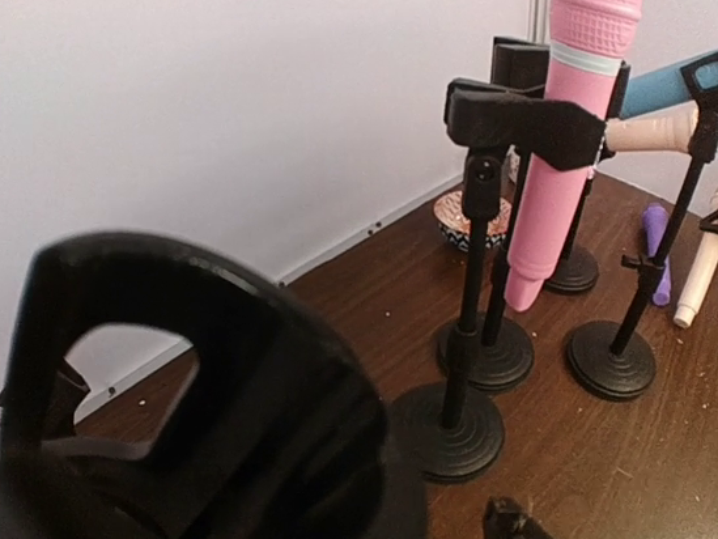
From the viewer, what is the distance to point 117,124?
375 millimetres

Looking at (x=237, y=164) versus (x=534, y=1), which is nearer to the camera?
(x=237, y=164)

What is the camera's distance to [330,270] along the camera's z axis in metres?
0.610

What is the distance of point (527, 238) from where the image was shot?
245 millimetres

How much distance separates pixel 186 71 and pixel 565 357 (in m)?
0.516

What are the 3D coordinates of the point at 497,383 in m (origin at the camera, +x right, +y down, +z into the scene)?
(0.141, 0.115, 0.423)

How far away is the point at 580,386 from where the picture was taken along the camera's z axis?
0.425 metres

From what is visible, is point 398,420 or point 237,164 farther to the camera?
point 237,164

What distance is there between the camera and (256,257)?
1.899 ft

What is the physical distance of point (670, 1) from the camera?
22.63 inches

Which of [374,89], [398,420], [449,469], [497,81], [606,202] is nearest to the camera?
[497,81]

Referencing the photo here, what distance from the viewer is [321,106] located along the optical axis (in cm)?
54.7

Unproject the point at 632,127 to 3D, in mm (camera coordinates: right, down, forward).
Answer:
(293, -156, 397)

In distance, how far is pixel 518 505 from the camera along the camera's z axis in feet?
1.091

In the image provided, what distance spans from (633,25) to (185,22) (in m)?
0.396

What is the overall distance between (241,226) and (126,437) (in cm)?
28.8

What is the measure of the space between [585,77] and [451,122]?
6.9cm

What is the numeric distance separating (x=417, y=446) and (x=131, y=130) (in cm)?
41.2

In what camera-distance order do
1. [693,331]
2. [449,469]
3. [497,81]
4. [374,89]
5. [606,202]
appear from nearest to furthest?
[497,81]
[449,469]
[693,331]
[374,89]
[606,202]

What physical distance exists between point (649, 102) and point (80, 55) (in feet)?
1.606

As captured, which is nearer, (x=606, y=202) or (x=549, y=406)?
(x=549, y=406)

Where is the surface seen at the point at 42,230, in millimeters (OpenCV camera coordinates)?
(-312, -42, 358)

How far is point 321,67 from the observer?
1.701ft
